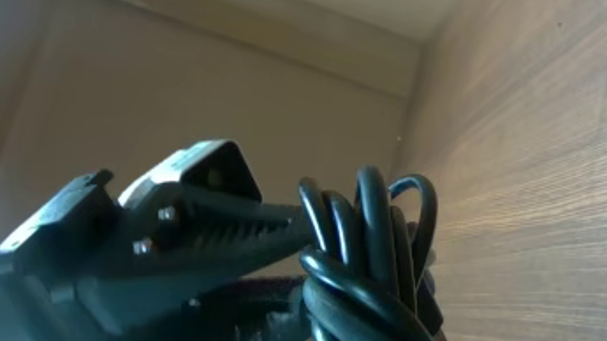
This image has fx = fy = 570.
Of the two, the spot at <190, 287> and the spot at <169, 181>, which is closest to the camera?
the spot at <190, 287>
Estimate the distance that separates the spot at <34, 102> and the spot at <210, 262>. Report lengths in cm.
87.3 centimeters
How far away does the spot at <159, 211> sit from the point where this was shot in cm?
21.2 centimeters
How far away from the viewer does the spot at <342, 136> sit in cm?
95.8 centimeters
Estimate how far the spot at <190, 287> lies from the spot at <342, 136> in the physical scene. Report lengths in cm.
78.1 centimeters
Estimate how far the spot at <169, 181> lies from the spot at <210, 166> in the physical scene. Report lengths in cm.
5.1 centimeters
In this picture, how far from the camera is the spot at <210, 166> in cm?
27.9 centimeters
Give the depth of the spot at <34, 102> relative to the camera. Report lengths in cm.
96.3 centimeters
